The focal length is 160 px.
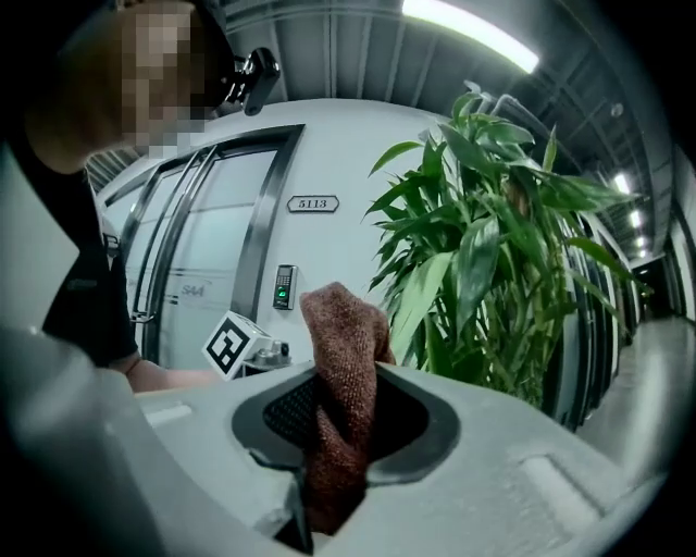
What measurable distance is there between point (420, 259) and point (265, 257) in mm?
645

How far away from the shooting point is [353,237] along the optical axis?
72.9 centimetres

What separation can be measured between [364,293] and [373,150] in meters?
0.94

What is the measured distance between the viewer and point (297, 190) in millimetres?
806

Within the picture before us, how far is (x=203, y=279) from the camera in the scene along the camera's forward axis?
2.359ft

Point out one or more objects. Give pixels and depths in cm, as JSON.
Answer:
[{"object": "cloth", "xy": [338, 359], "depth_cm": 8.0}]

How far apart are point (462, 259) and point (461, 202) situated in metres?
0.23

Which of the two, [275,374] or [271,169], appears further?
[271,169]

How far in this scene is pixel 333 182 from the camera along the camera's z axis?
822mm

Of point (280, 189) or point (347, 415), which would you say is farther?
point (280, 189)

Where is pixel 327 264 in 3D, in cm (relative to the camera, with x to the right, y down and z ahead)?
(-9.5, -6.1, 69.4)

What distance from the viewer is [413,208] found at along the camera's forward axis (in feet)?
1.18

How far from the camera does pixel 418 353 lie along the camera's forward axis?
25.7 cm

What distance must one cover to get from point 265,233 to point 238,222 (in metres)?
0.29

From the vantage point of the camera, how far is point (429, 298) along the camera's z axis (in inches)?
6.58

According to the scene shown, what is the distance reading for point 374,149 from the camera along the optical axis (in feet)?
2.99

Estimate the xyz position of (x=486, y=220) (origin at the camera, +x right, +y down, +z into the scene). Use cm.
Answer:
(18.0, -7.8, 17.3)

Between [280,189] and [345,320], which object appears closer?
[345,320]
